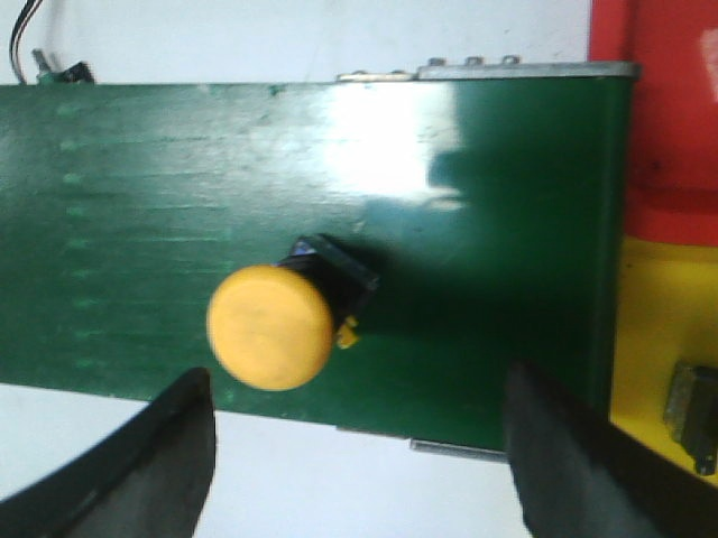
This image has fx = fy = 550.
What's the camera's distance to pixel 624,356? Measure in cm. Roughly 27.6 centimetres.
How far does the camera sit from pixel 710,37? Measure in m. Roughly 0.250 metres from the viewpoint.
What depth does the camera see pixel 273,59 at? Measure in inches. About 11.5 inches.
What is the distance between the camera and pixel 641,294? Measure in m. Its depth is about 0.269 metres.
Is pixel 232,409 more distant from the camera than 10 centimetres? Yes
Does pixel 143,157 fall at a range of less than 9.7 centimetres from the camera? No
